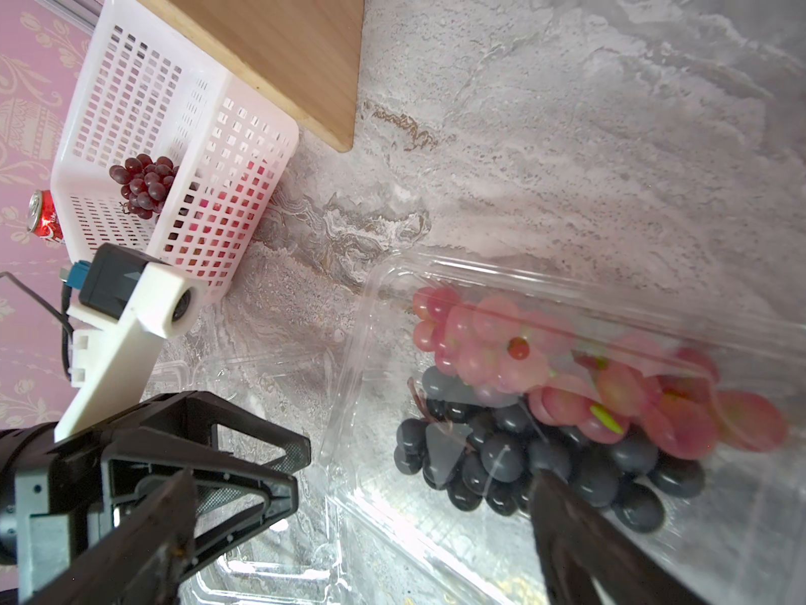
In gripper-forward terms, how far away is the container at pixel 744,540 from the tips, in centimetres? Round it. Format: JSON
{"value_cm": 2}

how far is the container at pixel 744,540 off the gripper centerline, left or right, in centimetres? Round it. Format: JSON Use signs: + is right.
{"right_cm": 16}

